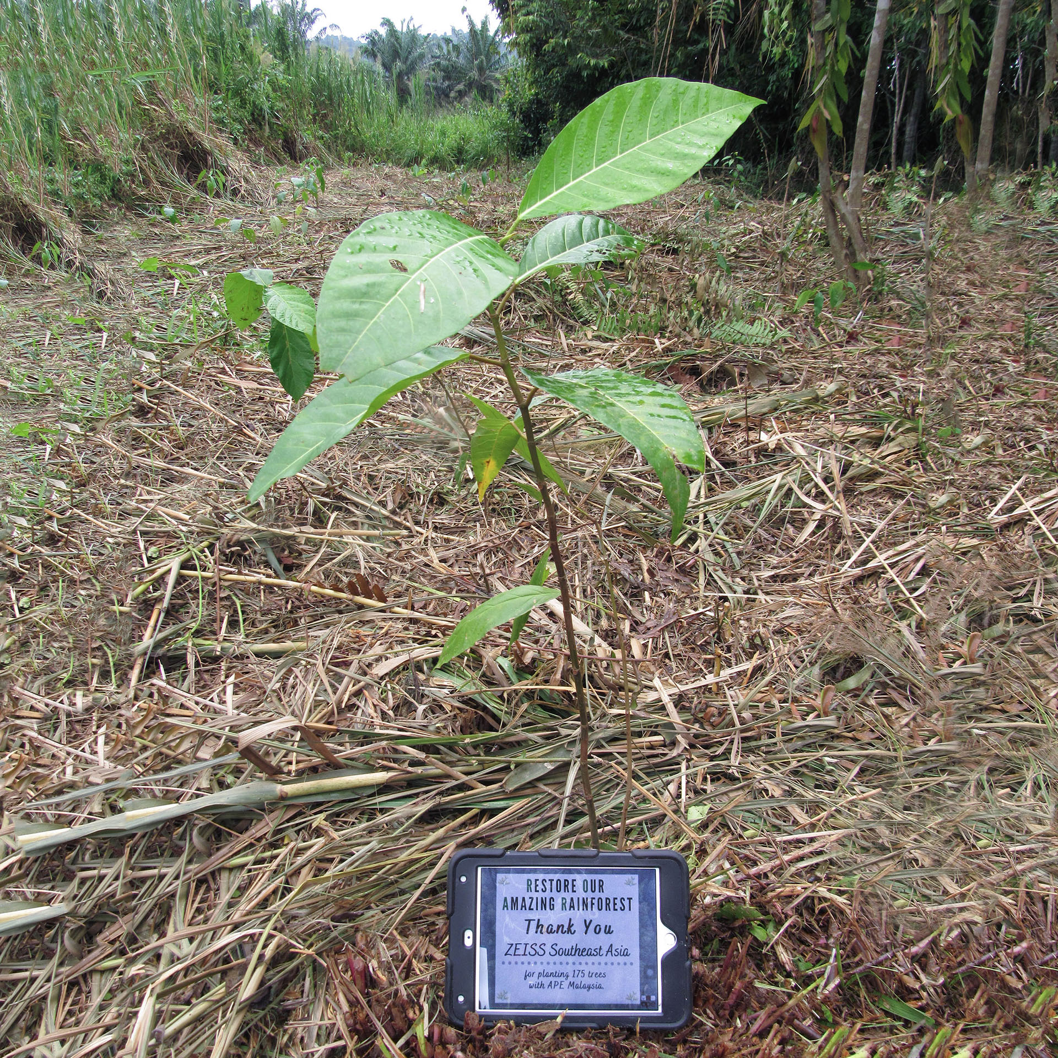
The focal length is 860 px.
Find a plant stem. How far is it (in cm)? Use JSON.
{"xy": [556, 566], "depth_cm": 82.3}
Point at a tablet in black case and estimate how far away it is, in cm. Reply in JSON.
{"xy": [569, 938], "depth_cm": 85.5}
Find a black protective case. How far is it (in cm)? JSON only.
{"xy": [571, 857], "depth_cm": 86.1}
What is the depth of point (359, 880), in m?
0.953
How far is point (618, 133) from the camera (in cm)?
67.4
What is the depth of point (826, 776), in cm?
108.3
